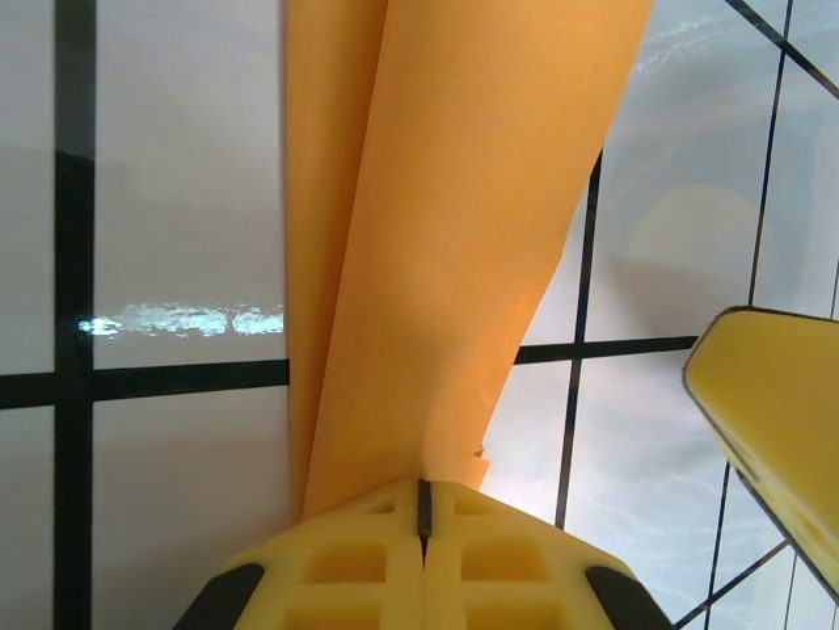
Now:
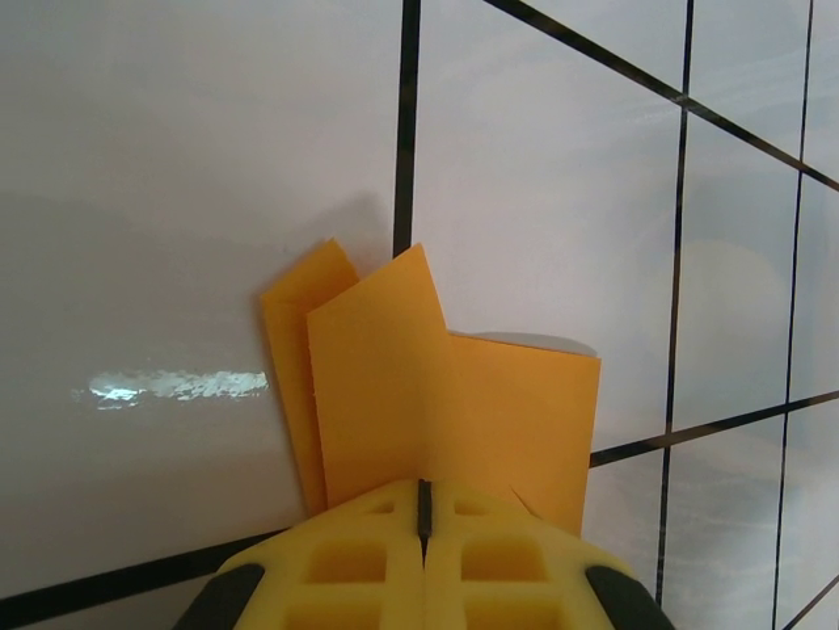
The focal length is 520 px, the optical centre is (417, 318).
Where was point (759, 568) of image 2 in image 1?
[695, 529]
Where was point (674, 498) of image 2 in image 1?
[582, 434]
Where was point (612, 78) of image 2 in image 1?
out of view
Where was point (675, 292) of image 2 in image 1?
[600, 165]
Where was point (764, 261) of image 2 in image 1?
[733, 160]
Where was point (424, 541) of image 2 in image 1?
on the gripper
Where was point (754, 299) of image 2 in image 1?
[715, 205]
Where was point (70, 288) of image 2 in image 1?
out of view
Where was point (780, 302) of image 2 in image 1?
[750, 217]
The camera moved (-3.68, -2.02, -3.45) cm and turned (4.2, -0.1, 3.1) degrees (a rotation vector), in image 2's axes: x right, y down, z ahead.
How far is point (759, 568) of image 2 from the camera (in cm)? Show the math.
Same point in image 1: (695, 529)
Lens distortion: small
With the camera's turn undone = (695, 529) rotated by (-4.2, 0.1, -3.1) degrees = (718, 559)
Shift in x = 718 - 759 = -41 px
Pixels from centre = 718 - 417 = 301 px
Depth = (focal length * move right - pixels from centre * move ahead) / shift = (520 * (-3.68) - 301 * (-3.45)) / (-41) = (-1913.6 - (-1038.45)) / (-41) = -875.15 / (-41) = 21.3 cm
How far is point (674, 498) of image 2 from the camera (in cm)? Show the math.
Same point in image 1: (582, 434)
Lens distortion: small
With the camera's turn undone = (582, 434) rotated by (-4.2, 0.1, -3.1) degrees = (593, 465)
Shift in x = 593 - 674 = -81 px
Pixels from centre = 593 - 417 = 176 px
Depth = (focal length * move right - pixels from centre * move ahead) / shift = (520 * (-3.68) - 176 * (-3.45)) / (-81) = (-1913.6 - (-607.2)) / (-81) = -1306.4 / (-81) = 16.1 cm
